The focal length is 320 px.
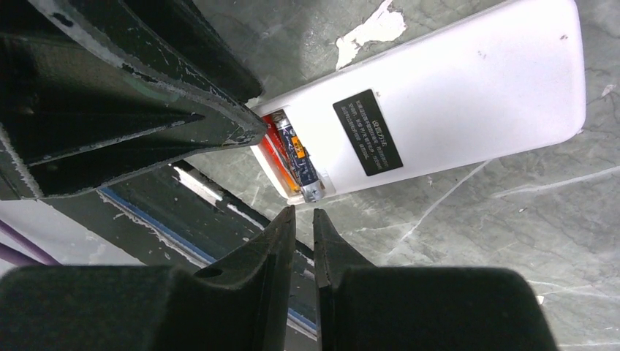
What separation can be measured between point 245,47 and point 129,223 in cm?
16.7

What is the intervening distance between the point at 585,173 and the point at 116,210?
278mm

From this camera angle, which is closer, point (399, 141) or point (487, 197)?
point (399, 141)

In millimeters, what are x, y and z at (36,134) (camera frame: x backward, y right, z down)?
(-83, -74, -10)

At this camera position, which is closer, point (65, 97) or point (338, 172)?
point (65, 97)

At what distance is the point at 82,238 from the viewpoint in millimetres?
264

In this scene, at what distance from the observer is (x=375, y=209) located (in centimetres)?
17.6

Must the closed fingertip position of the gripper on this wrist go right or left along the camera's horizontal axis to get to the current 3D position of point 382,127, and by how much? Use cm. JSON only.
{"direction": "right", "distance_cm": 3.3}

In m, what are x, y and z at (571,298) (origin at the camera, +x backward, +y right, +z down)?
(-0.176, 0.143, 0.070)

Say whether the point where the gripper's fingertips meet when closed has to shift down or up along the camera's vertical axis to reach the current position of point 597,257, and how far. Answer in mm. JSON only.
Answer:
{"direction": "down", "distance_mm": 23}

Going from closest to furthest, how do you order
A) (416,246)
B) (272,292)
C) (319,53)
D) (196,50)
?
(272,292) → (196,50) → (319,53) → (416,246)

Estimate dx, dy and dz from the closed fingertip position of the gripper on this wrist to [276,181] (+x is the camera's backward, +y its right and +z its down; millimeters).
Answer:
(-15, -14, -15)

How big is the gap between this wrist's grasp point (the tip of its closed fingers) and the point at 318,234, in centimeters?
4.3

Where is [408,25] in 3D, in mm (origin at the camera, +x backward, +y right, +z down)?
(-122, 36, -57)

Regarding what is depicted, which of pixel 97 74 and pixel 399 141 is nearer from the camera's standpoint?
pixel 97 74

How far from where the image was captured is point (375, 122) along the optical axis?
0.128 m

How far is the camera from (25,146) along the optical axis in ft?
0.259

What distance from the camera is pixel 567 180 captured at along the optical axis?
0.139 metres

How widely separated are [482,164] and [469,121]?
0.036 meters

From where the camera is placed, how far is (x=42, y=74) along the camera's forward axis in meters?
0.076

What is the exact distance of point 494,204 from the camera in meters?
0.155

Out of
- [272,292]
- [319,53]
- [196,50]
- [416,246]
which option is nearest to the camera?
[272,292]

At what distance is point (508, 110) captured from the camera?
0.113m

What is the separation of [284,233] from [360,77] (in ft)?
0.210

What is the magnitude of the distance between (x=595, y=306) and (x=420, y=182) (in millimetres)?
126

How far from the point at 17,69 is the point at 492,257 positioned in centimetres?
20.7

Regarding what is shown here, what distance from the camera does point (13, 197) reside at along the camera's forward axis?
92mm
